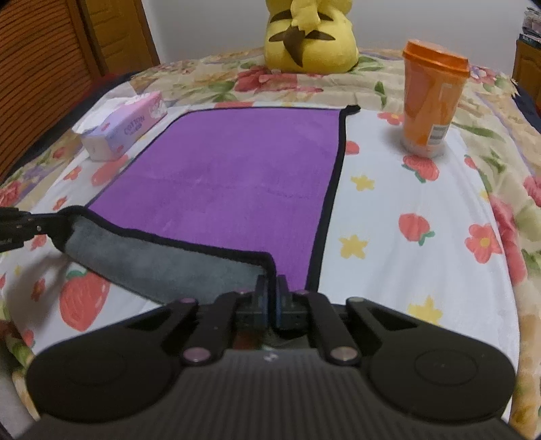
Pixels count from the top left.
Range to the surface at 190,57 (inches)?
59.9 in

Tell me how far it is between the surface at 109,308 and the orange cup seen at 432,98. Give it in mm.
383 mm

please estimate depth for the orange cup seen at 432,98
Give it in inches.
8.0 in

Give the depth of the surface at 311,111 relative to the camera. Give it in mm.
351 mm

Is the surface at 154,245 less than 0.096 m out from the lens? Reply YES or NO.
NO

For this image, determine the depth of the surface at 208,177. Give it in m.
0.276 m

